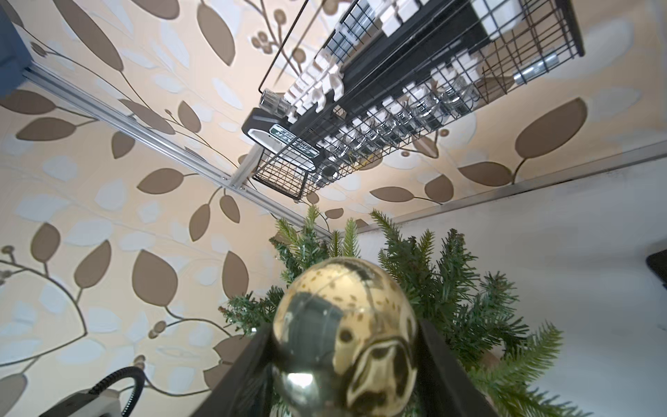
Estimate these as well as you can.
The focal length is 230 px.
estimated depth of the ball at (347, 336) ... 7.2 cm
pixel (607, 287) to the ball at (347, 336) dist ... 42.4 cm
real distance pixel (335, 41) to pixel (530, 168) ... 40.9 cm
